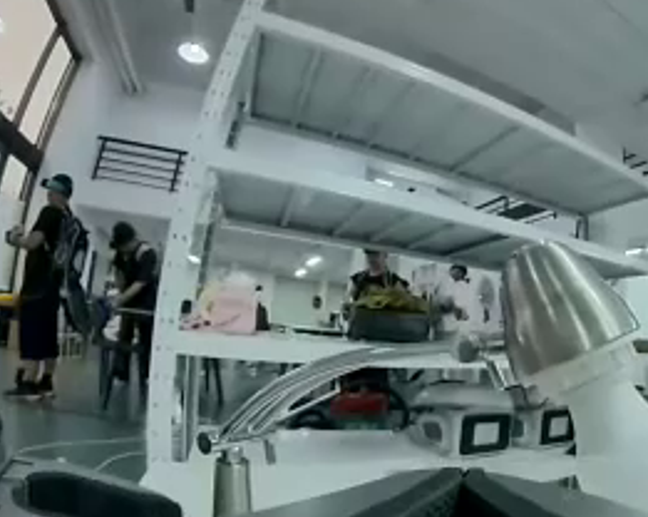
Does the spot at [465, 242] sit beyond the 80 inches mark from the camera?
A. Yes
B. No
B

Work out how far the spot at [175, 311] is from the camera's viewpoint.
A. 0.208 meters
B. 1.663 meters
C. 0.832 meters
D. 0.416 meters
C

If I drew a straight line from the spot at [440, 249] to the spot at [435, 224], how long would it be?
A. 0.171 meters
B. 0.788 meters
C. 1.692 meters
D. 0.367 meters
D

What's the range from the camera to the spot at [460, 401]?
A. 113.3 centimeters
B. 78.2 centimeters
A

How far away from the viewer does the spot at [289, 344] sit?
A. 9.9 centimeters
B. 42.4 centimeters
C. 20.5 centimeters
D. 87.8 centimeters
D

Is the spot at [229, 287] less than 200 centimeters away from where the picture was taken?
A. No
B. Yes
B

